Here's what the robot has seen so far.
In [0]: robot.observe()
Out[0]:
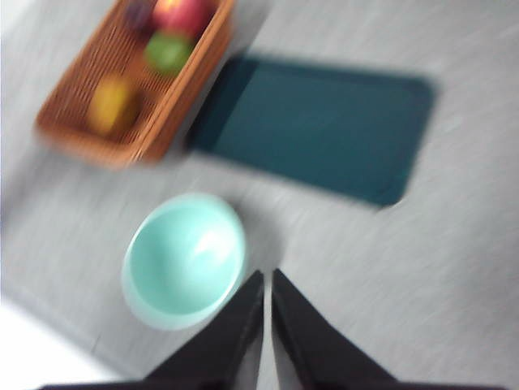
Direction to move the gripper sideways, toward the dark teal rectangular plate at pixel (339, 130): right.
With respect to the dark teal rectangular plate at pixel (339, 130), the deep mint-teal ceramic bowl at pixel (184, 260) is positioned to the left in the frame.
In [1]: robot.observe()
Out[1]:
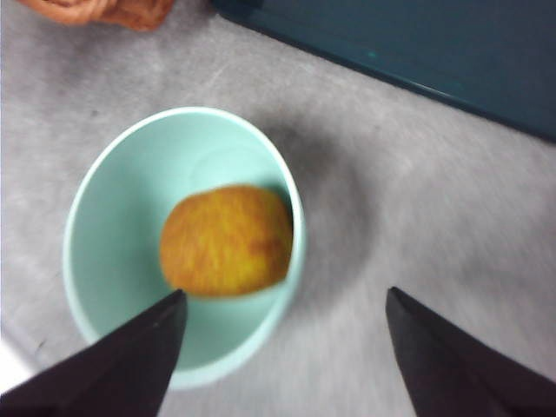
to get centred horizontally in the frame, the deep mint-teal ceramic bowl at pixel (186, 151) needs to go right.
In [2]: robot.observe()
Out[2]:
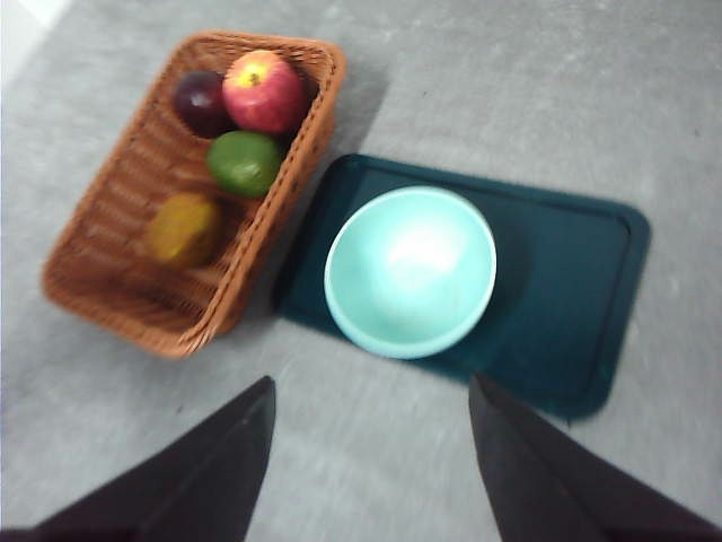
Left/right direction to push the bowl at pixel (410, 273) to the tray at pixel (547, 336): right.
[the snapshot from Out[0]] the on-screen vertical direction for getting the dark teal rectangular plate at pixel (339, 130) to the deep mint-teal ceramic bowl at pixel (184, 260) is down
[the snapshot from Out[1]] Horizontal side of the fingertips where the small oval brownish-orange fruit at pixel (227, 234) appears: left
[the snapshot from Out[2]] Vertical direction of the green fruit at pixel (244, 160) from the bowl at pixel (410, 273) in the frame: up
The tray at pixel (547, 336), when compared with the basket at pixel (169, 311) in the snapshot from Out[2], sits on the right.
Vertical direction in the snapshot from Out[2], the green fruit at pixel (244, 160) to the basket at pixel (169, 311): down.
